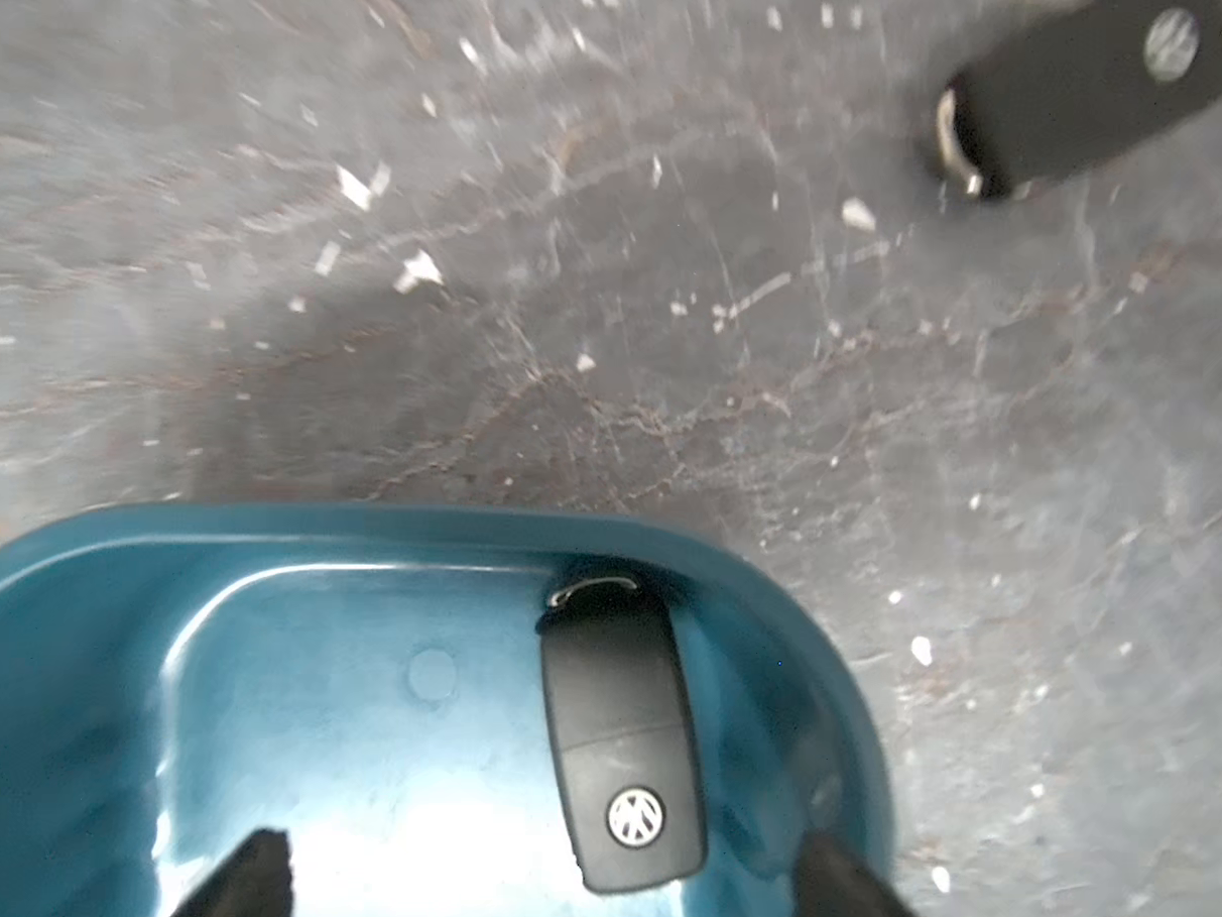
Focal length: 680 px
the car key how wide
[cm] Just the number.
3.2
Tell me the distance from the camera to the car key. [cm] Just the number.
15.1
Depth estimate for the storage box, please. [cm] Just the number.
16.6
